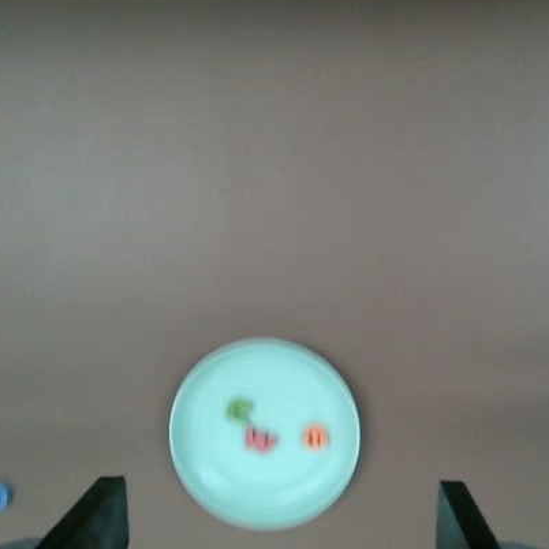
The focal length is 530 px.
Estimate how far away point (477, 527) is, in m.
0.120
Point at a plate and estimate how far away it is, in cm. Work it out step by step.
Pixel: (265, 426)
Endpoints: (264, 339), (264, 529)
Size in pixels = 529 - 339 = 190 px
Physical size ≈ 20.4 cm
Depth = focal length · physical size / size in pixels = 530 · 20.4 / 190 = 56.9 cm
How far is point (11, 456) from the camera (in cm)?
58.9
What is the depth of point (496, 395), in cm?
55.5
